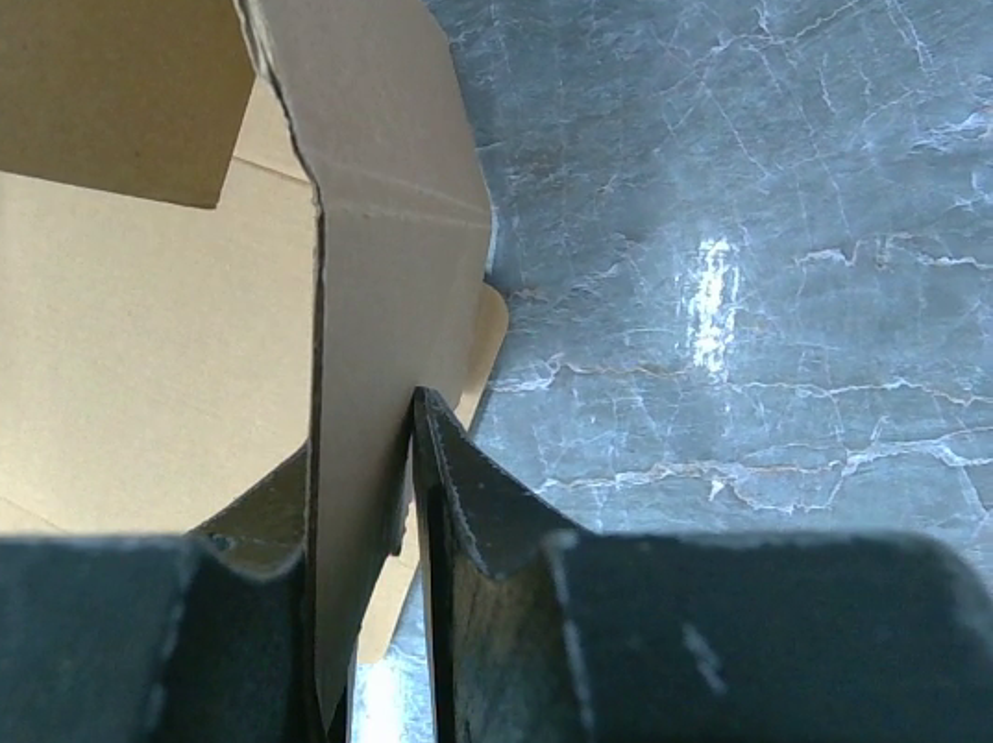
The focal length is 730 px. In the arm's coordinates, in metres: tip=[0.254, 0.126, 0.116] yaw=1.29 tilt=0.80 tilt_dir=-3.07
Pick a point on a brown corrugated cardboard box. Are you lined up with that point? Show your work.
Brown corrugated cardboard box: at (65, 353)
Where the gripper would land if lowered straight down: (490, 328)
Error right in the image ≈ -0.183 m
Error up in the image ≈ -0.019 m
Image right, in the arm's axes = (cos(yaw), sin(yaw)) = (cos(1.29), sin(1.29)) = (0.277, 0.961)
Image up, in the arm's axes = (-sin(yaw), cos(yaw)) = (-0.961, 0.277)
Move = error right · image right + error up · image up = -0.183 · (0.277, 0.961) + (-0.019) · (-0.961, 0.277) = (-0.032, -0.181) m
New position = tip + move = (0.254, 0.126) + (-0.032, -0.181) = (0.222, -0.055) m
Distance to move = √((-0.032)² + (-0.181)²) = 0.184 m
Lined up (within 0.02 m)? 0.184 ≥ 0.02, so no
